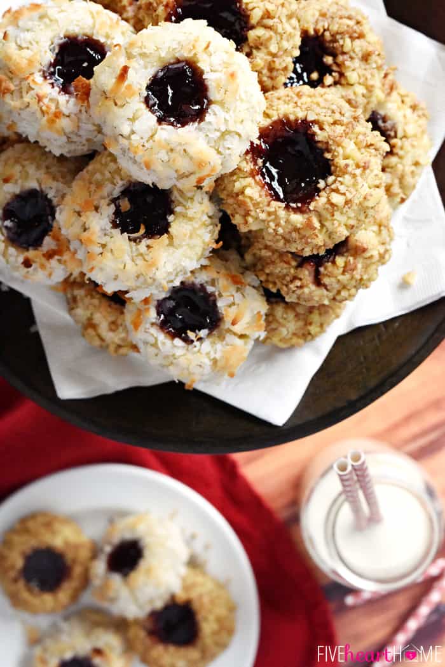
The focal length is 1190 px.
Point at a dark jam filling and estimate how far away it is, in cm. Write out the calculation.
Pixel: (291, 162)
Opposite edges: (277, 121), (305, 204)
Apparent span = √((305 - 277)² + (204 - 121)²) = 88 px
Actual span ≈ 2.9 cm
Depth = focal length · actual span / apparent span = 1190 · 2.9 / 88 = 39.2 cm
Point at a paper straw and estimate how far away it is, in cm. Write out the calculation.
Pixel: (365, 483)
Opposite edges: (354, 450), (378, 521)
Apparent span = √((378 - 354)² + (521 - 450)²) = 75 px
Actual span ≈ 3.3 cm
Depth = focal length · actual span / apparent span = 1190 · 3.3 / 75 = 52.4 cm
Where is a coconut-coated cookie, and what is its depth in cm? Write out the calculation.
Pixel: (177, 105)
Opposite edges: (102, 63), (248, 145)
Apparent span = √((248 - 102)² + (145 - 63)²) = 167 px
Actual span ≈ 5.3 cm
Depth = focal length · actual span / apparent span = 1190 · 5.3 / 167 = 37.8 cm
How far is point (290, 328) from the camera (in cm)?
44.7
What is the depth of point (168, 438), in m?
0.452
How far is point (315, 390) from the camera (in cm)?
45.6
